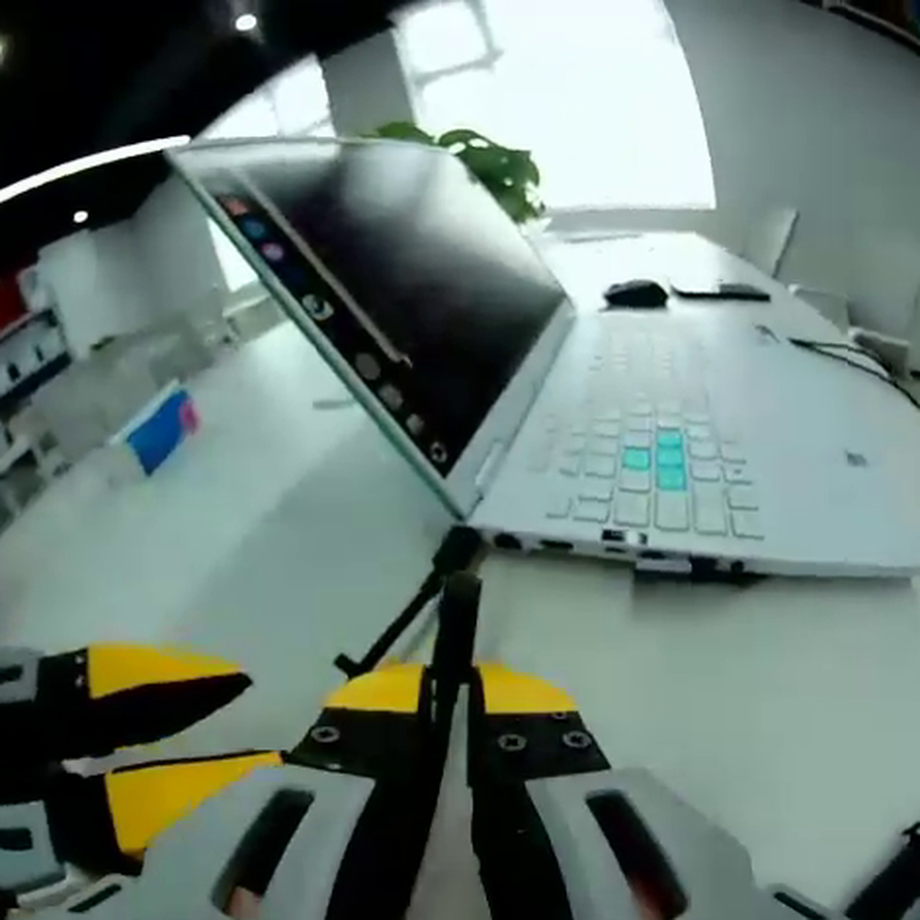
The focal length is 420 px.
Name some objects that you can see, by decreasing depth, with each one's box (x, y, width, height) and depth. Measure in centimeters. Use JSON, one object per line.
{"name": "green potted plant", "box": [371, 121, 174, 104], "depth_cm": 52.1}
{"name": "black computer mouse", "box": [604, 279, 64, 30], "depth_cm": 49.3}

